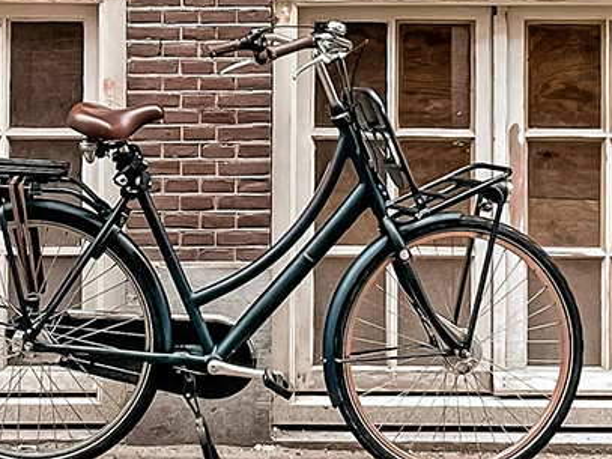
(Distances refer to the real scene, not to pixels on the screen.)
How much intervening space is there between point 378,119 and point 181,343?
3.75 ft

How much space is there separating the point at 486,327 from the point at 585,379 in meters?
0.48

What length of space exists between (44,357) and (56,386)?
1.35ft

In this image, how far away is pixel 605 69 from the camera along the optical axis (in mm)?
6491

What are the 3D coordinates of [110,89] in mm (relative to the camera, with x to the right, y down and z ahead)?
(-816, -584, 6304)

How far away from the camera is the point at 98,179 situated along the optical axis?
21.0ft

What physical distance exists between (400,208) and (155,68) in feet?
4.05

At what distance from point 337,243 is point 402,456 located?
111cm

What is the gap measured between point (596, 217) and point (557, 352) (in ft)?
1.98

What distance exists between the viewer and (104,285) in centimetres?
633

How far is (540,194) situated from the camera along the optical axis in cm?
652

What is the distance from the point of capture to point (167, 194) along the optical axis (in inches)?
246

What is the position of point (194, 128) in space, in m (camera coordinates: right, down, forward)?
(-0.46, -0.42, 6.25)

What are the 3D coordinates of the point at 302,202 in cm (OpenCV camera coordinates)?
(-1, -11, 644)

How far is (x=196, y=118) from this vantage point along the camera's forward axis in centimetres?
624

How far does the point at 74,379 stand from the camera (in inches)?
252

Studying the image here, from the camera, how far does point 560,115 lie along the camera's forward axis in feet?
21.4

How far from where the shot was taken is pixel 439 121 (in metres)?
6.50
